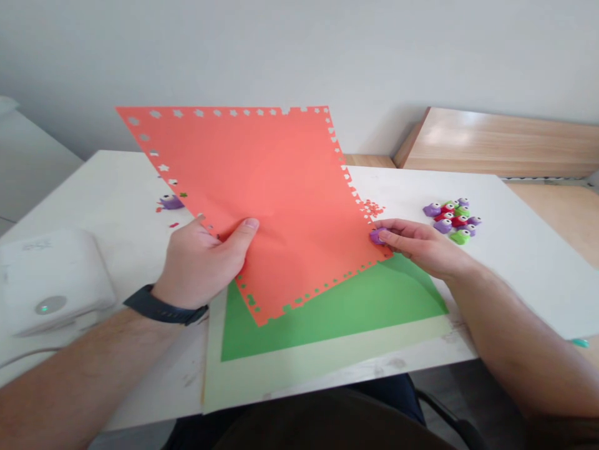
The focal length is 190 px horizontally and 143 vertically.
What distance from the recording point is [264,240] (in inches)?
10.03

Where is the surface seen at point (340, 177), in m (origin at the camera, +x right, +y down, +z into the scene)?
(0.061, -0.092, 0.276)

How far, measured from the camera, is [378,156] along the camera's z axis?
3.190 ft

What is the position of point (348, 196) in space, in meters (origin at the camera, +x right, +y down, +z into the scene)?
(0.074, -0.058, 0.284)

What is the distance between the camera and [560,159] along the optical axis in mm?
999

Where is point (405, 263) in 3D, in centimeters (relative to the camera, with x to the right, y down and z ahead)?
(16.7, 8.0, 28.2)

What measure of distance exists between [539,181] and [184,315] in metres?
2.051

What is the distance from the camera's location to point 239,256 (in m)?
0.222

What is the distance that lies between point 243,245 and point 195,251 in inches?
1.66

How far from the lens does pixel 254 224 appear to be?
0.832 ft

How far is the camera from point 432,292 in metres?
0.267

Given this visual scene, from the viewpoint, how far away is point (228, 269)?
0.214m

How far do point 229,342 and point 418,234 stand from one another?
286 millimetres

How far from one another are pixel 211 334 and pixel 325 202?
0.818 ft

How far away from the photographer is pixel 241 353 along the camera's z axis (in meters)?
0.237

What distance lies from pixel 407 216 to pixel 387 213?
0.149ft

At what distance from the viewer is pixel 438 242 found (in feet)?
0.683
